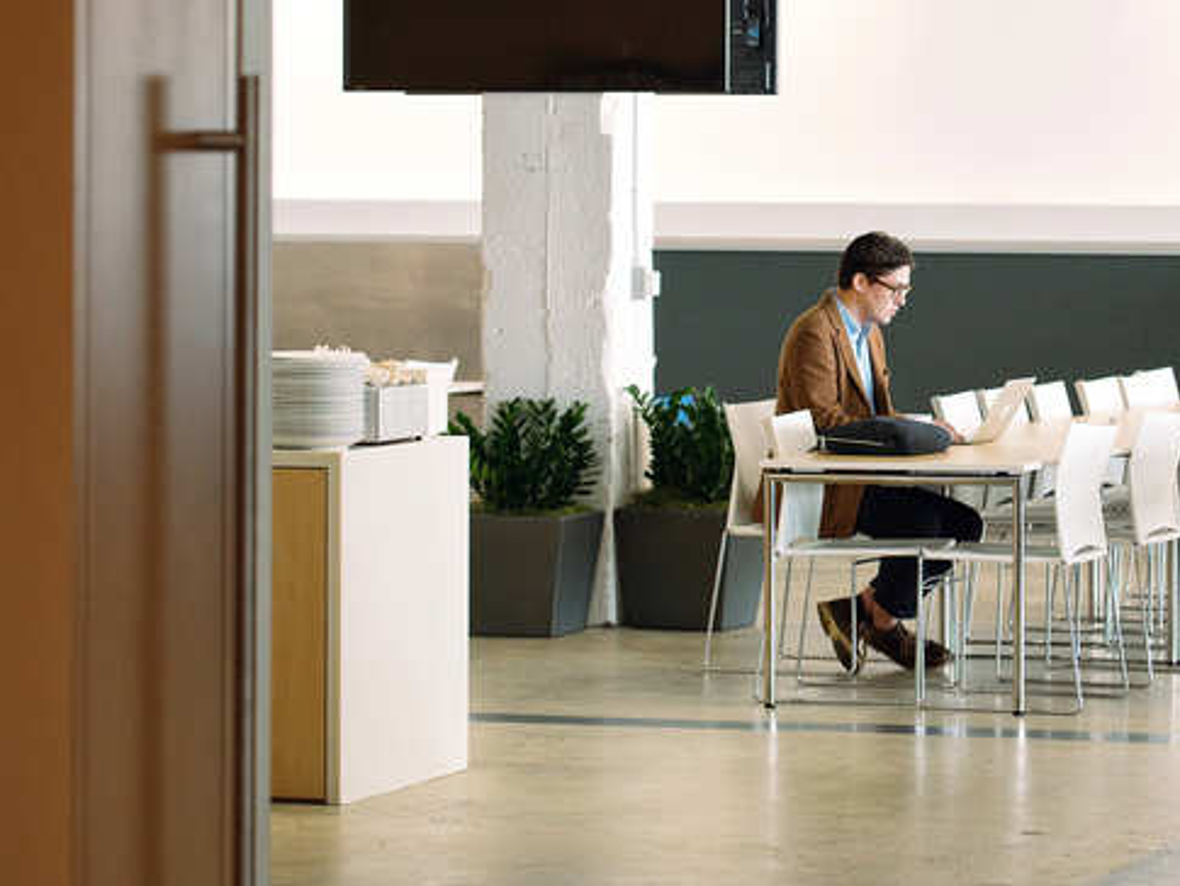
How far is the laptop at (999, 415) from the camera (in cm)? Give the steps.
Endpoints: (1030, 378), (983, 443)
Actual size ≈ 28.4 cm
Size in the image = √((1030 − 983)² + (443 − 378)²) = 80 px
Focal length ≈ 4280 px
Distance = focal length × actual size ÷ size in the image = 4280 × 28.4 ÷ 80 = 1519.4 cm
